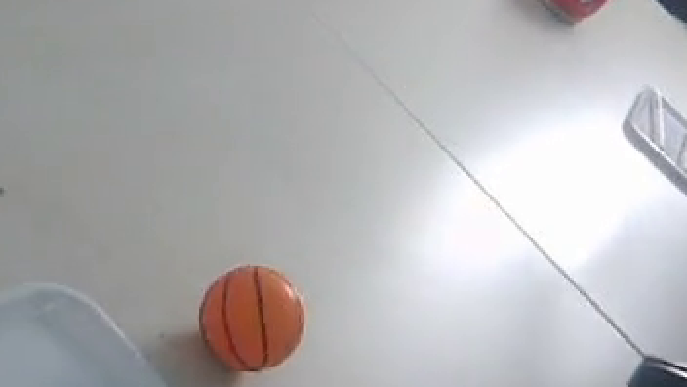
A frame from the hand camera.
A gripper closing on the orange ball at (252, 315) needs an opening of about 57 mm.
The distance between the lens and the orange ball at (252, 315) is 516 mm.
Measured in 3D, the distance from the small grey tray at (680, 149) to the orange ball at (252, 315) is 983 mm.
